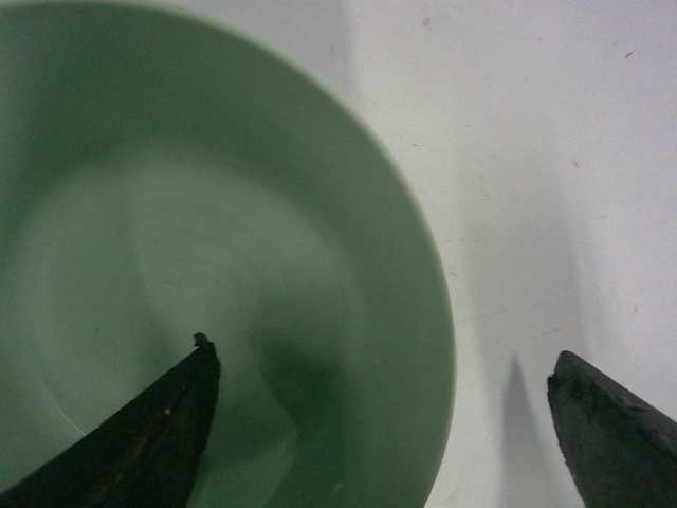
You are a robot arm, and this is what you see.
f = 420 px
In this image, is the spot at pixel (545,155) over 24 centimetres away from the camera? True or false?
False
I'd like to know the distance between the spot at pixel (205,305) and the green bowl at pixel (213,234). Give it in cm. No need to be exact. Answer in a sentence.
Measured point to point, the spot at pixel (205,305) and the green bowl at pixel (213,234) are 2 centimetres apart.
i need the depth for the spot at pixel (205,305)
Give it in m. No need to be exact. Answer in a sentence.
Seen from the camera, the spot at pixel (205,305) lies at a depth of 0.11 metres.
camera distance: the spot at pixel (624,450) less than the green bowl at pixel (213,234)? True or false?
True
